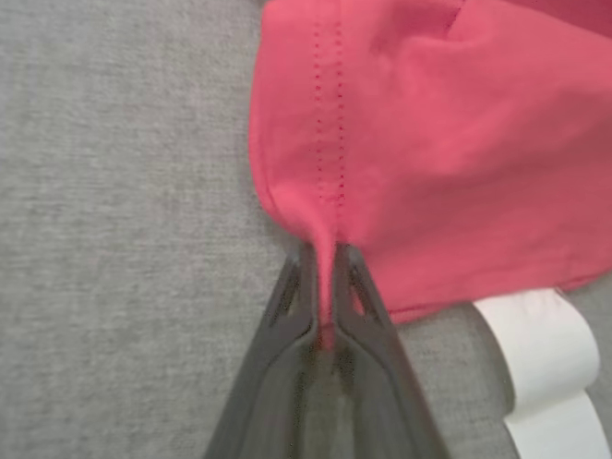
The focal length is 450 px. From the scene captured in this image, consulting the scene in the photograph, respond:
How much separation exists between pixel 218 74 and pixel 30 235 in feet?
0.211

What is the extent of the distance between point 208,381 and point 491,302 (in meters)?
0.070

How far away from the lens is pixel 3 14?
120 millimetres

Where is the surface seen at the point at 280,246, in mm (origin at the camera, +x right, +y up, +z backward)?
(-6, -4, -108)

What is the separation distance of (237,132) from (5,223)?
0.185 ft

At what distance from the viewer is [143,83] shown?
0.392 ft

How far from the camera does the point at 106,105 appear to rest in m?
0.114

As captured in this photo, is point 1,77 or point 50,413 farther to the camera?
point 1,77

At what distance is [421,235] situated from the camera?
108 mm

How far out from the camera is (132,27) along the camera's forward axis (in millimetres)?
128

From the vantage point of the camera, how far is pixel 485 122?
0.106 m

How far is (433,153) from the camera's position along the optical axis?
0.343 feet

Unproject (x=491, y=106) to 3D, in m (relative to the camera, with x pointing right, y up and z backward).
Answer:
(0.045, 0.030, -0.107)

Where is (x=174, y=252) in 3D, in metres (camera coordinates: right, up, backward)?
(-0.029, -0.005, -0.101)

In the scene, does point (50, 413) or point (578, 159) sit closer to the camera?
point (50, 413)

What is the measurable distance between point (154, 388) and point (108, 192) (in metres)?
0.045

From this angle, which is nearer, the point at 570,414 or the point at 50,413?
the point at 50,413

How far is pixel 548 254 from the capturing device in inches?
4.59

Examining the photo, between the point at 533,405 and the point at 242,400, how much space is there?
7.6cm

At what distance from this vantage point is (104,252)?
9.8 cm

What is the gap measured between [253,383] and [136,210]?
2.11 inches
